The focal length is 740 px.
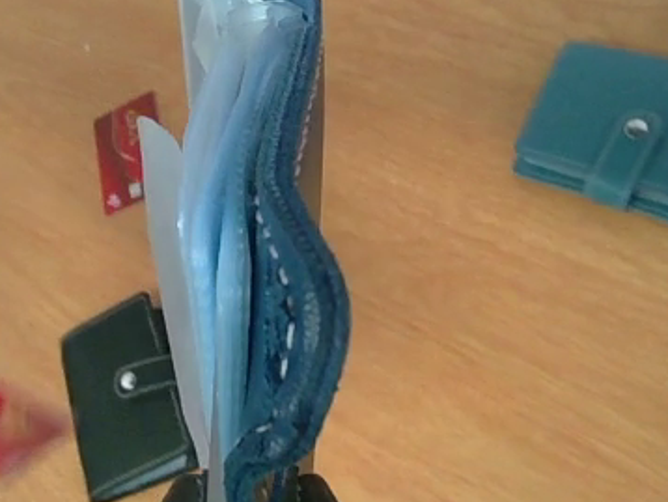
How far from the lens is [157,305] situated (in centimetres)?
44.9

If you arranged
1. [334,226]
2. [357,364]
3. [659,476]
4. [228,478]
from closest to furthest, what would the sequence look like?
1. [228,478]
2. [659,476]
3. [357,364]
4. [334,226]

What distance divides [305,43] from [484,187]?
0.32 m

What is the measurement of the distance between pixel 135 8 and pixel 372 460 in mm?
386

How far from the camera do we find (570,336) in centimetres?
36.6

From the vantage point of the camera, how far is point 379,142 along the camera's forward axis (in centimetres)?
44.0

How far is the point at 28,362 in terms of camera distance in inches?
18.57

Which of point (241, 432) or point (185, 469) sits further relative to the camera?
point (185, 469)

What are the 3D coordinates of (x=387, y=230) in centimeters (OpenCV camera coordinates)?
(2.9, -1.2, 41.8)

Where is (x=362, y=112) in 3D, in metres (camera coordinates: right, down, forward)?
(0.016, -0.084, 0.450)

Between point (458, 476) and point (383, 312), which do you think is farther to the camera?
point (383, 312)

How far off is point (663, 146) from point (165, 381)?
28.0cm

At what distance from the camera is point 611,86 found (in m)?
0.38

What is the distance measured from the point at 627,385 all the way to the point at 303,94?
11.80 inches

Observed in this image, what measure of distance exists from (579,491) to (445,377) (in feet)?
0.26

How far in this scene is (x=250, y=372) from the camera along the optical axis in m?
0.09

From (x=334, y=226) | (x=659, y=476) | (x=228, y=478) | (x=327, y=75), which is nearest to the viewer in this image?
(x=228, y=478)

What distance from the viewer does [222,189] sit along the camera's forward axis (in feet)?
0.29

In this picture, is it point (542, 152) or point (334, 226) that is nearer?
point (542, 152)

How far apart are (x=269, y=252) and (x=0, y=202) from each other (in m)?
0.51

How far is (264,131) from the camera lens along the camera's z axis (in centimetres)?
9.1

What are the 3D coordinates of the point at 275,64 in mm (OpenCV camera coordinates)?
(-8, -25, 98)

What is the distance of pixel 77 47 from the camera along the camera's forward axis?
56.5cm
